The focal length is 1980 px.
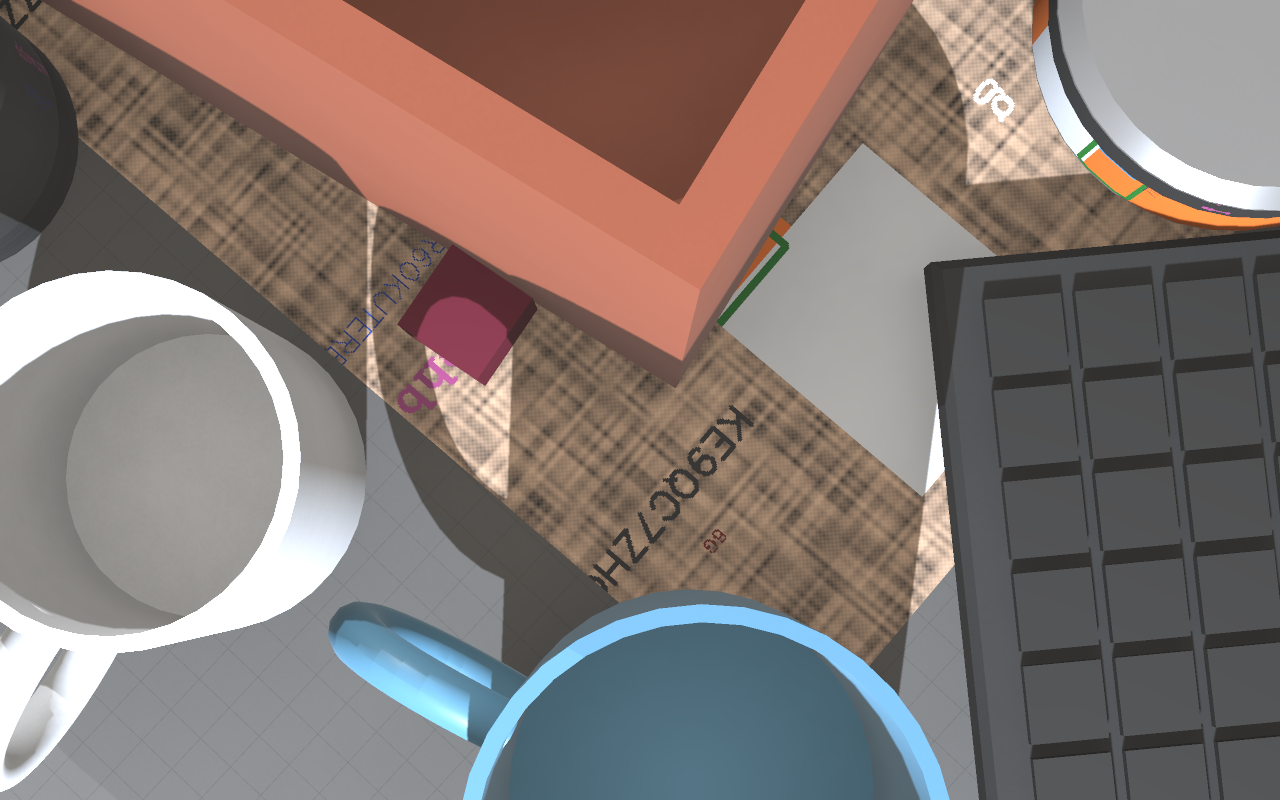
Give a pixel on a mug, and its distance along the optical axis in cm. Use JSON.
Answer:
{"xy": [152, 485], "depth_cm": 42.1}

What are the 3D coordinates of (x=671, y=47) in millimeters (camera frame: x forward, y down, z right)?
(428, -76, 7)

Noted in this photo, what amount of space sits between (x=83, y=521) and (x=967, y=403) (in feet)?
0.619

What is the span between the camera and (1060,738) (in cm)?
40.4

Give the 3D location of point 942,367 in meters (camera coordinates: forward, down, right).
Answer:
(0.414, -0.007, 0.063)

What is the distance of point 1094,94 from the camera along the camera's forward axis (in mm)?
398

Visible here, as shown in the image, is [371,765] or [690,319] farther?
[371,765]

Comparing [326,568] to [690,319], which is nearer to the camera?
[690,319]

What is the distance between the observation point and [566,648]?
0.328m

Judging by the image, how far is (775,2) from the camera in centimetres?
42.9

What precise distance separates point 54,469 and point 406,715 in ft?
0.295

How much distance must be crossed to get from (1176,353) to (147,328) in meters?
0.211

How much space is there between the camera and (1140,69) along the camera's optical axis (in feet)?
1.298

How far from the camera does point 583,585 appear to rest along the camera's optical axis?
42.4 cm

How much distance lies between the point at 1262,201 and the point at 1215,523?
0.066 m

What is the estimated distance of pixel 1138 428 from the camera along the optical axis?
409mm

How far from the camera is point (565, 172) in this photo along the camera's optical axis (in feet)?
0.846

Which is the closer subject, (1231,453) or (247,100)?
(247,100)
